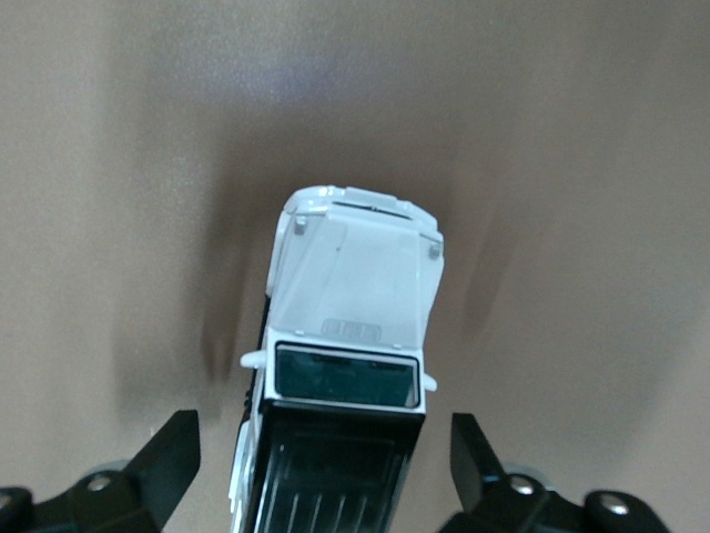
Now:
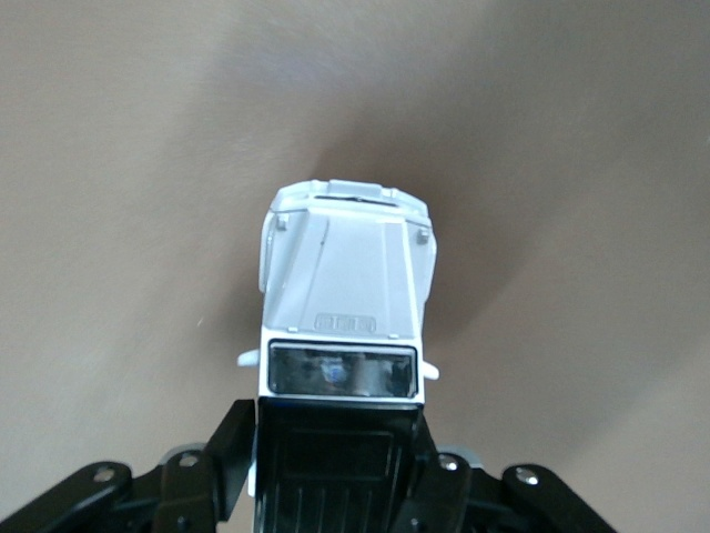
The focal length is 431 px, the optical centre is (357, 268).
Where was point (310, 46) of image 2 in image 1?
[124, 70]
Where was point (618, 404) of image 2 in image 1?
[682, 342]
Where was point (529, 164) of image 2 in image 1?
[455, 105]
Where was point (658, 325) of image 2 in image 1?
[693, 233]
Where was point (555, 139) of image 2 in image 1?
[473, 61]
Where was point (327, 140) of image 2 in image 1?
[198, 174]
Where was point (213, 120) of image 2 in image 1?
[53, 204]
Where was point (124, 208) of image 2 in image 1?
[1, 344]
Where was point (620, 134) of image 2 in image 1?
[552, 23]
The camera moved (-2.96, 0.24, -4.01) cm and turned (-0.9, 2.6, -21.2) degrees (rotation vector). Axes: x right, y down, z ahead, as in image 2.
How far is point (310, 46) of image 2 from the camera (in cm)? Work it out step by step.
Match in image 1: (124, 70)
Lens distortion: small
Corrected for the turn = (124, 70) rotated by (0.9, -2.6, 21.2) degrees = (189, -20)
Parallax in x = 189 - 310 = -121 px
Pixels from centre = 189 - 357 = -168 px
Depth = (focal length * move right - pixels from centre * move ahead) / parallax = (431 * (-2.96) - (-168) * (-4.01)) / (-121) = (-1275.76 - 673.68) / (-121) = -1949.44 / (-121) = 16.1 cm
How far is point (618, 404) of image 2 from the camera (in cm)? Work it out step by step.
Match in image 1: (682, 342)
Lens distortion: small
Corrected for the turn = (682, 342) rotated by (0.9, -2.6, 21.2) degrees = (606, 438)
Parallax in y = 438 - 404 = 34 px
Pixels from centre = 438 - 268 = 170 px
Depth = (focal length * move down - pixels from centre * move ahead) / parallax = (431 * 0.24 - 170 * (-4.01)) / 34 = (103.44 - (-681.7)) / 34 = 785.14 / 34 = 23.1 cm
